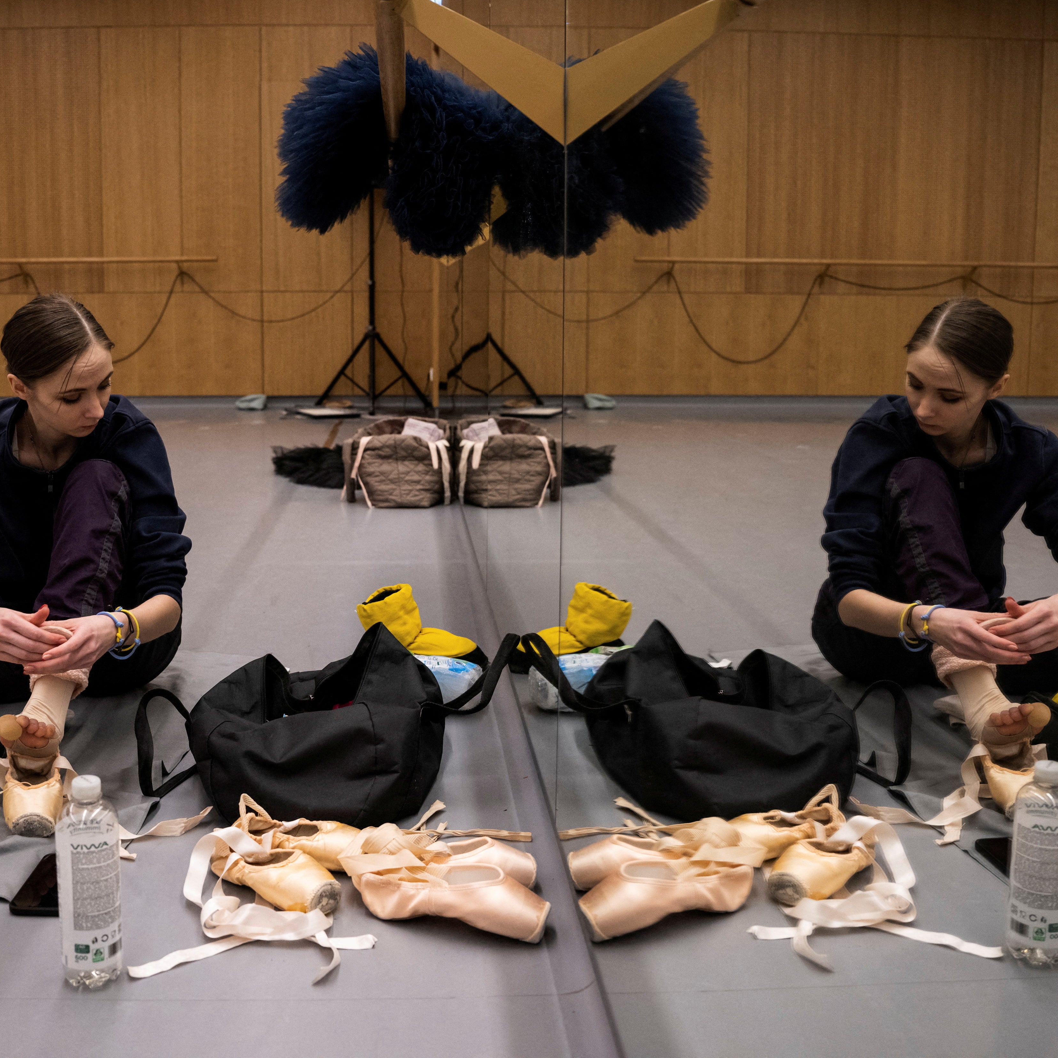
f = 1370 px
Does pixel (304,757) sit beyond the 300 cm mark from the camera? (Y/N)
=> N
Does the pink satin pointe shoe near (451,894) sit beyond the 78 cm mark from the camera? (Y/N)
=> Y
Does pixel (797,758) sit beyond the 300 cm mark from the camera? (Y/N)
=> N
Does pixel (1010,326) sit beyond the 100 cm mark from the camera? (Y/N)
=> N
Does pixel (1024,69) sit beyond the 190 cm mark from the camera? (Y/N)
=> N
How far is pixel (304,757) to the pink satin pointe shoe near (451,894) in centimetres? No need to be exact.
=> 29 cm
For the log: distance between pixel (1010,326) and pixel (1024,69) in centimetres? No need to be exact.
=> 19 cm
